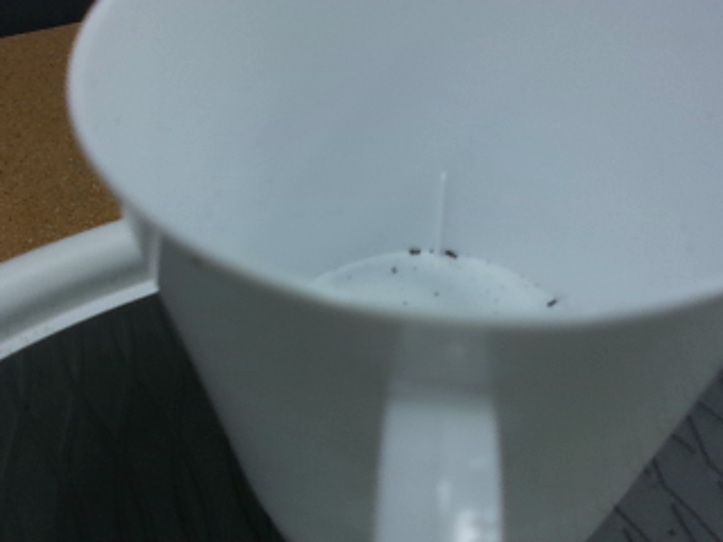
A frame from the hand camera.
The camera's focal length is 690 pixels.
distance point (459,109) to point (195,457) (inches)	3
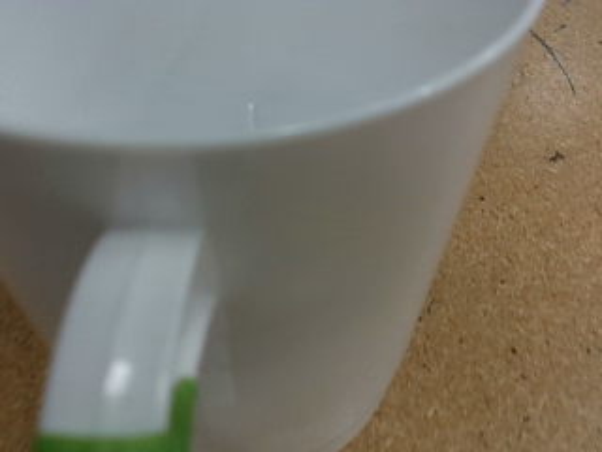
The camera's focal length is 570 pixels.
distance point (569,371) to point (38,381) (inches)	7
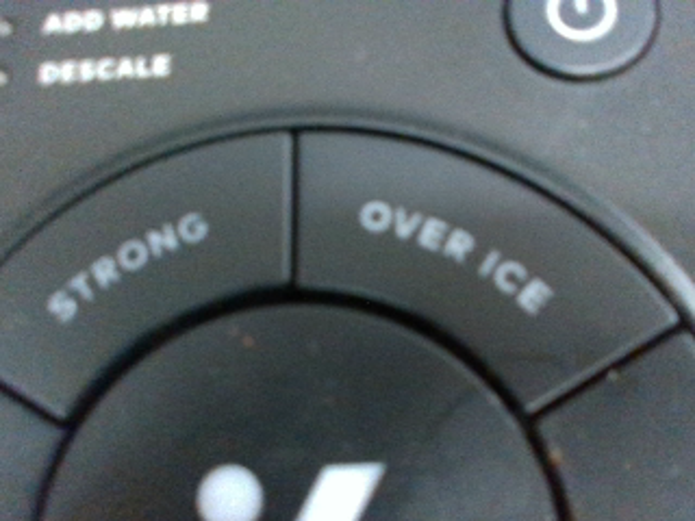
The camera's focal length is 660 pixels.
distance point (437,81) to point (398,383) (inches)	1
